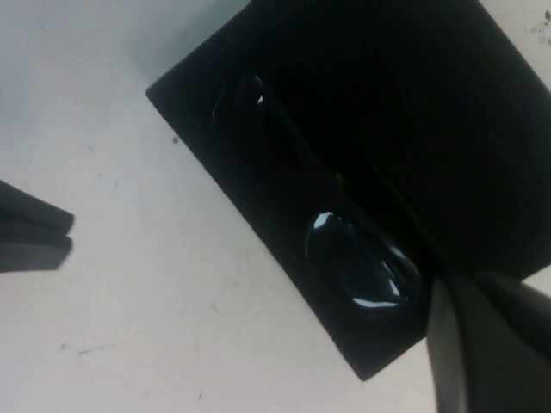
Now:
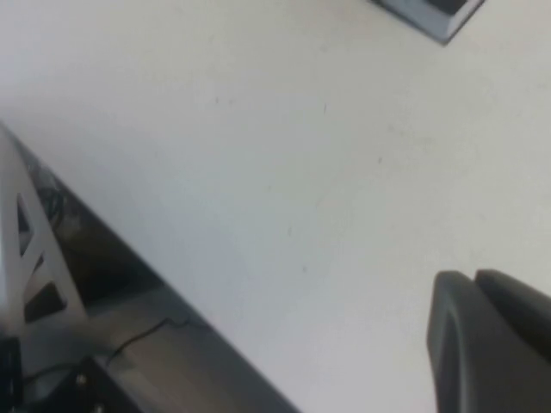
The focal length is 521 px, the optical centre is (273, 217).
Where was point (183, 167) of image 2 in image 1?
out of view
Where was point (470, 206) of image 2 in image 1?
out of view
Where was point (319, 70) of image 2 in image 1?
[190, 343]
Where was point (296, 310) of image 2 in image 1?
out of view
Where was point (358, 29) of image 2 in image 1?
[248, 299]
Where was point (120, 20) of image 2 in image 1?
out of view
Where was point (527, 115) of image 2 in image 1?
out of view
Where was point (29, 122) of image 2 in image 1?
out of view
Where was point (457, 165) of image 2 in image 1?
out of view
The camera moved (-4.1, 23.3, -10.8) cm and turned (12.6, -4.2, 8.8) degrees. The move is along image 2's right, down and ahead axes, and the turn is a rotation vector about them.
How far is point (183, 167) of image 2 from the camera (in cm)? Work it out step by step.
In image 1: out of view, so can't triangulate
Estimated depth ≈ 37.0 cm
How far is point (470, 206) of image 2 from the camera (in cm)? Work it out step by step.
In image 1: out of view, so can't triangulate
Estimated depth ≈ 32.4 cm
